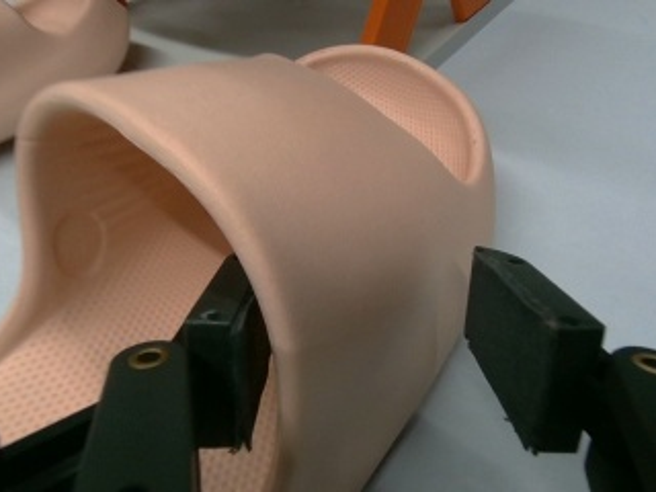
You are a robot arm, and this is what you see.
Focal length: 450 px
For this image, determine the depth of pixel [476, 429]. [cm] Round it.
12 cm
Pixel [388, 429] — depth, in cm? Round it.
9 cm
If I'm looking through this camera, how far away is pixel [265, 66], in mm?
104 mm
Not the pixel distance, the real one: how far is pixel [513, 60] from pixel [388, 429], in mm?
228 mm
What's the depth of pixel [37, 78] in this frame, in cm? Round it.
22 cm
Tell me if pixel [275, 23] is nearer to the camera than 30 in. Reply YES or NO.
YES
